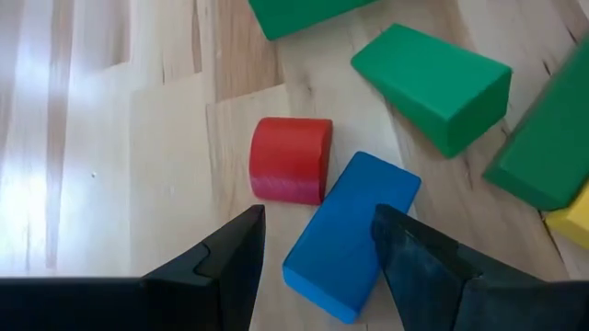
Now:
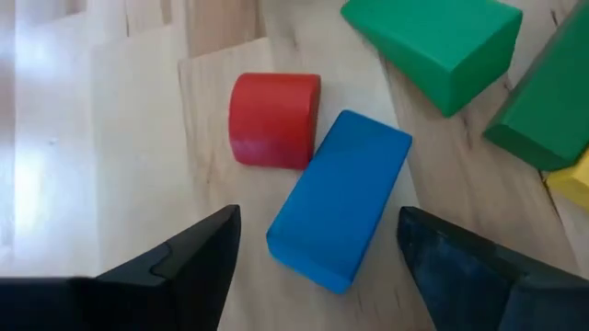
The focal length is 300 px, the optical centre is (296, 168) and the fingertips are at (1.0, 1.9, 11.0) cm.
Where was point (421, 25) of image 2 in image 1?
[422, 77]
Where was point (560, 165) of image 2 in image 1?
[555, 206]
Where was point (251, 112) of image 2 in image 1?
[270, 153]
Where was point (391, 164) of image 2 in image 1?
[400, 202]
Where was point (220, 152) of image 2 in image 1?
[241, 187]
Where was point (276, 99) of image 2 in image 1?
[292, 142]
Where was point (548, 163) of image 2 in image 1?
[544, 203]
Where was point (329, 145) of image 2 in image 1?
[343, 183]
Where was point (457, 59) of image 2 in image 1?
[454, 109]
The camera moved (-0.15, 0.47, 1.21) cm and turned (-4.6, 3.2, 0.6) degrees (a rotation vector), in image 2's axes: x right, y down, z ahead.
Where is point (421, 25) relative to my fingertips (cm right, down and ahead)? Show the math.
Match in image 1: (422, 77)
Lens distortion: small
Corrected for the turn = (422, 77) rotated by (4.6, -3.2, -0.6) degrees = (405, 51)
Shift in y = 51 - 25 = 26 px
Pixels from centre = 51 - 168 = -117 px
Depth = (focal length * move down - pixels from centre * move ahead) / shift = (300 * 0.47 - (-117) * 1.21) / 26 = (141 - (-141.57)) / 26 = 282.57 / 26 = 10.9 cm
Right of the camera = (x - centre x) * depth / focal length = (421 - 296) * 10.9 / 300 = 4.5 cm
Down from the camera = (y - centre y) * depth / focal length = (25 - 168) * 10.9 / 300 = -5.2 cm
From the fingertips = (right, down, depth) - fingertips = (4.5, -5.2, 10.9) - (1.0, 1.9, 11.0) = (3.5, -7.1, -0.1) cm
Between the fingers? no
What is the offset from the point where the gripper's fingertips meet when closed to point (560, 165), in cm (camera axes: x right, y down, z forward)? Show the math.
Match in image 1: (555, 206)
Lens distortion: small
Corrected for the turn = (555, 206) rotated by (4.6, -3.2, -0.6) degrees = (526, 178)
Shift in x = 526 - 560 = -34 px
Pixels from centre = 526 - 296 = 230 px
Depth = (focal length * move right - pixels from centre * move ahead) / shift = (300 * (-0.15) - 230 * 1.21) / (-34) = (-45 - 278.3) / (-34) = -323.3 / (-34) = 9.5 cm
Right of the camera = (x - centre x) * depth / focal length = (560 - 296) * 9.5 / 300 = 8.4 cm
Down from the camera = (y - centre y) * depth / focal length = (165 - 168) * 9.5 / 300 = -0.1 cm
From the fingertips = (right, down, depth) - fingertips = (8.4, -0.1, 9.5) - (1.0, 1.9, 11.0) = (7.4, -2.0, -1.5) cm
Between the fingers? no
